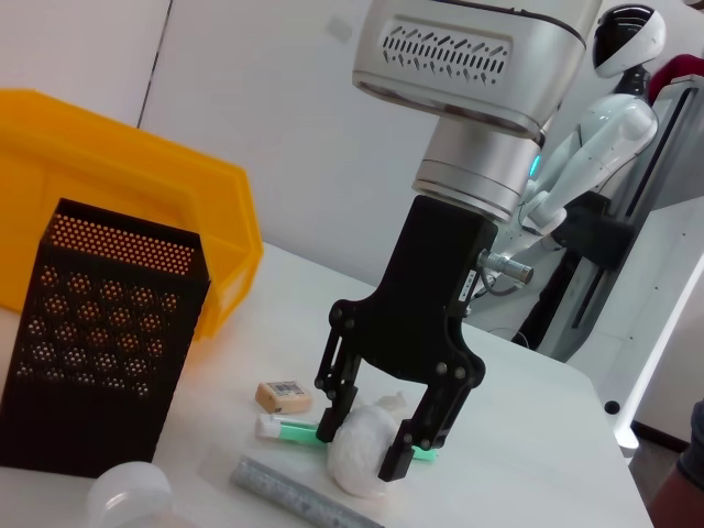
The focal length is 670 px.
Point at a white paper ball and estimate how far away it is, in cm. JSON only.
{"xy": [369, 455], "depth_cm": 36.3}
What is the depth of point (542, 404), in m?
0.619
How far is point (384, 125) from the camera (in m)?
0.781
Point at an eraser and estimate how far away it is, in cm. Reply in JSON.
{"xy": [283, 397], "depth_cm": 42.8}
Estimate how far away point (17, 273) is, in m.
0.427
